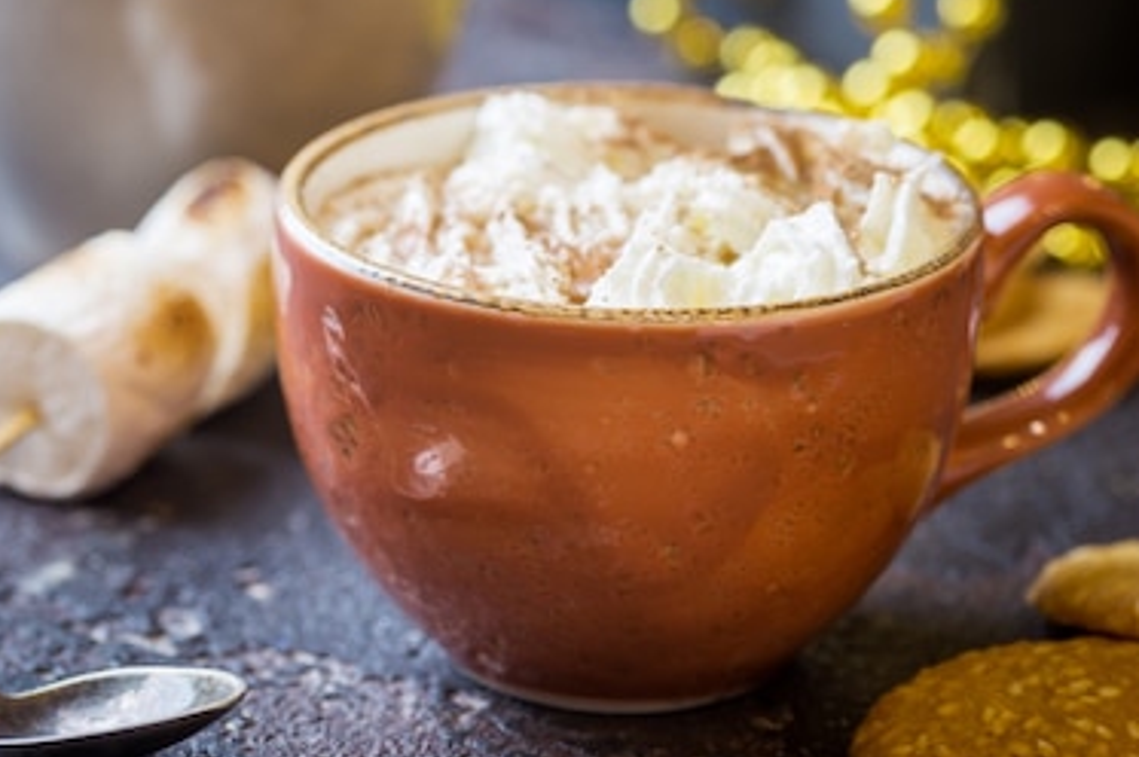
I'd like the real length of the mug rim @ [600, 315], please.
9.2 cm
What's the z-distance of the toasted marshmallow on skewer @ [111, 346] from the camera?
58.2 cm
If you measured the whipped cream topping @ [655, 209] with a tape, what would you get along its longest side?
8.6 cm
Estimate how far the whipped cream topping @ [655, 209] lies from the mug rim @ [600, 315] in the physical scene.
3.5 cm
